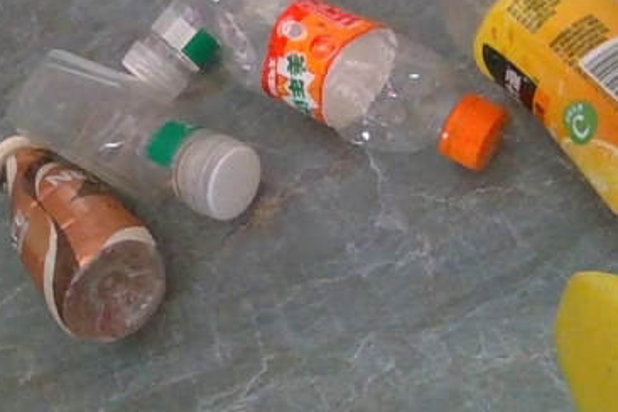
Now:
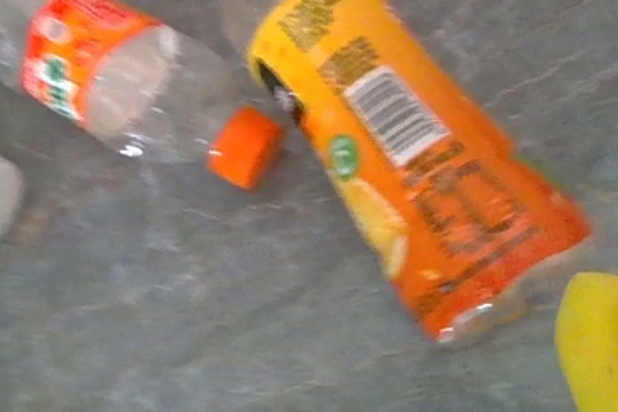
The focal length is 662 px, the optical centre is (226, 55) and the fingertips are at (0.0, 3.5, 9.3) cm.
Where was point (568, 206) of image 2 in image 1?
out of view
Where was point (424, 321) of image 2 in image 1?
out of view
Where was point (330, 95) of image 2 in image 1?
[562, 66]
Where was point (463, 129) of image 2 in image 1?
out of view
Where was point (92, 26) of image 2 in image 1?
[327, 26]
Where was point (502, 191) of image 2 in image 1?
out of view
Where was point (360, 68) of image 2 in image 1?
[591, 41]
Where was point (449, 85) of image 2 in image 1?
out of view
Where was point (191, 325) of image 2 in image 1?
[425, 296]
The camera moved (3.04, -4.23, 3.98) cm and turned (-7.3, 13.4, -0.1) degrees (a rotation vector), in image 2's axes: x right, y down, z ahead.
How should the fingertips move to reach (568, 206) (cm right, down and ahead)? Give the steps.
In image 1: out of view, so can't triangulate
Depth by eye ~ 19.6 cm
Right of the camera = (x - centre x) * depth / focal length = (568 - 226) * 19.6 / 662 = 10.1 cm
Down from the camera = (y - centre y) * depth / focal length = (206 - 55) * 19.6 / 662 = 4.5 cm
From the fingertips = (right, down, depth) - fingertips = (10.1, 4.5, 19.6) - (0.0, 3.5, 9.3) = (10.1, 1.0, 10.3) cm
Between the fingers? no
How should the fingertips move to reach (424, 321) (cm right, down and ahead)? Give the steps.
In image 1: out of view, so can't triangulate
Depth by eye ~ 20.0 cm
Right of the camera = (x - centre x) * depth / focal length = (424 - 226) * 20.0 / 662 = 6.0 cm
Down from the camera = (y - centre y) * depth / focal length = (321 - 55) * 20.0 / 662 = 8.0 cm
From the fingertips = (right, down, depth) - fingertips = (6.0, 8.0, 20.0) - (0.0, 3.5, 9.3) = (6.0, 4.5, 10.7) cm
Between the fingers? no
